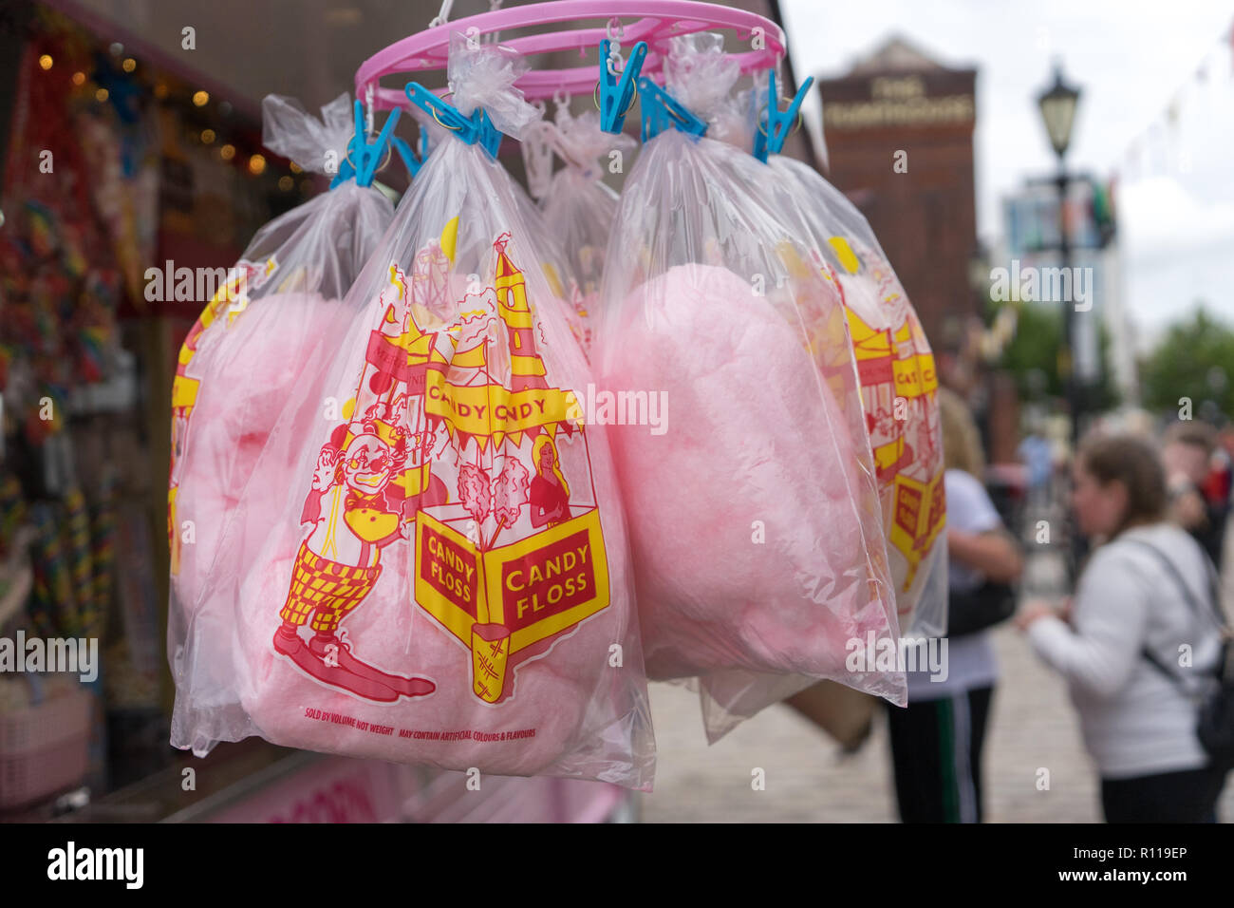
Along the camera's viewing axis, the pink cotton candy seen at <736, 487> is 105.2 cm out.
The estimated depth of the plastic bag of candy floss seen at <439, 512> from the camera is 101.7 cm.
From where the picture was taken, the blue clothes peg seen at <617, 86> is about 108.6 cm away.
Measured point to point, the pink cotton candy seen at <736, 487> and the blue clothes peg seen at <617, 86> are 27.6 cm apart.
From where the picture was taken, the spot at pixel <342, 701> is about 100.9 cm away.
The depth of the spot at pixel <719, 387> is 105.9 cm.
